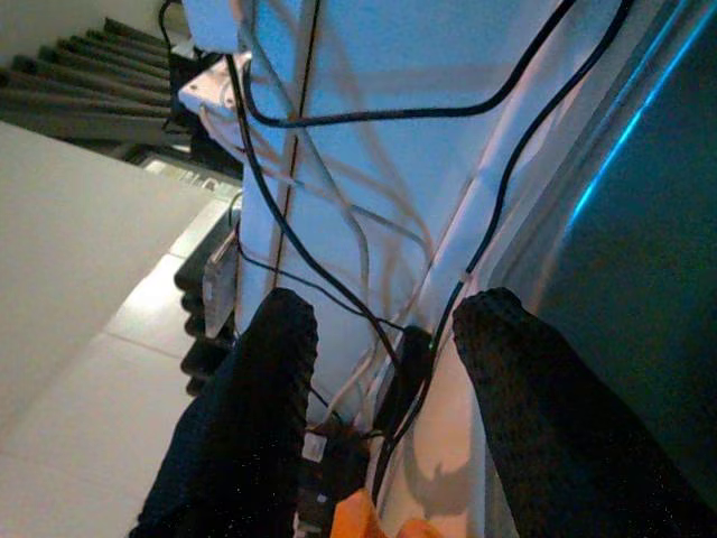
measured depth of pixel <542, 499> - 6.4 cm
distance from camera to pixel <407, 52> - 32.4 cm
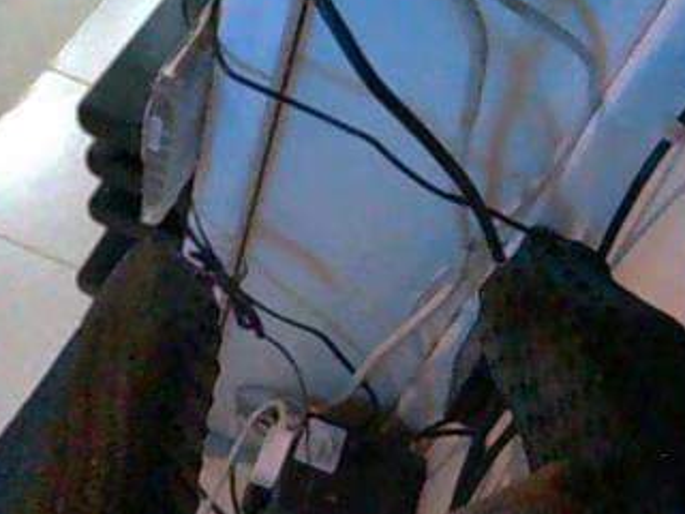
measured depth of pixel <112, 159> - 66.0 cm
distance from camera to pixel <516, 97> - 44.7 cm
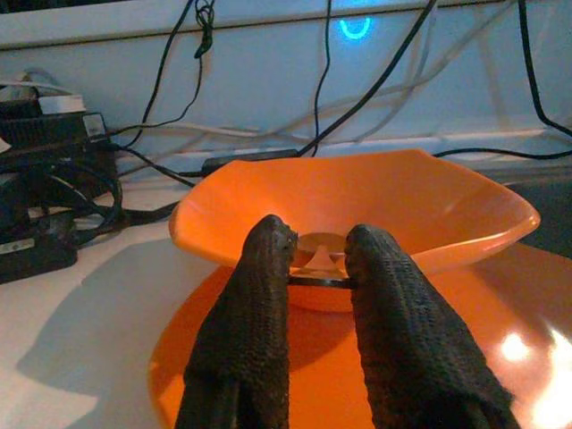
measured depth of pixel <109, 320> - 22.5 cm
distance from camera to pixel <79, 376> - 18.3 cm
